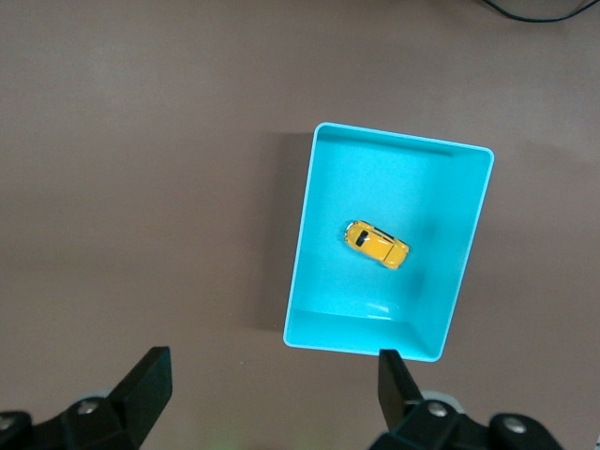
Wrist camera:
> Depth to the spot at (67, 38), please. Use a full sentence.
The camera's distance to the spot at (67, 38) comes out to 51.9 centimetres.
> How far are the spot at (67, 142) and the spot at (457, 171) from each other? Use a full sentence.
The spot at (67, 142) and the spot at (457, 171) are 59.4 centimetres apart.
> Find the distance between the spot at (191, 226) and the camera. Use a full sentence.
The distance from the camera to the spot at (191, 226) is 58.3 centimetres.
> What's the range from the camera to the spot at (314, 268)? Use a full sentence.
Measured from the camera, the spot at (314, 268) is 60.6 centimetres away.
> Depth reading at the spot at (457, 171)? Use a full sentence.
The spot at (457, 171) sits 54.4 centimetres from the camera.
